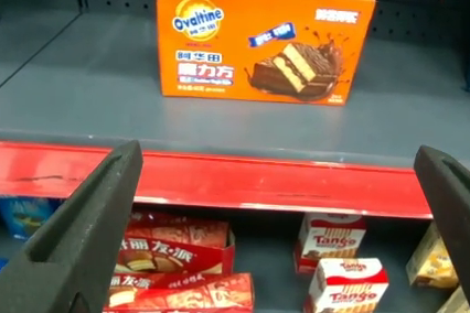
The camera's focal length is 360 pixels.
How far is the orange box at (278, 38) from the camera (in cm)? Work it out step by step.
Actual size ≈ 17.0 cm
Endpoints: (158, 31), (362, 43)
Size in the image = √((362 − 158)² + (43 − 31)²) = 204 px
Depth = focal length × actual size / size in the image = 360 × 17.0 / 204 = 30.0 cm
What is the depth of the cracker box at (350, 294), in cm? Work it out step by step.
Actual size ≈ 10.8 cm
Endpoints: (309, 295), (383, 294)
Size in the image = √((383 − 309)² + (295 − 294)²) = 74 px
Depth = focal length × actual size / size in the image = 360 × 10.8 / 74 = 52.5 cm
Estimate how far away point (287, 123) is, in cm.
31.2
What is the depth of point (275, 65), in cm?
31.6
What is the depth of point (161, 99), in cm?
32.5
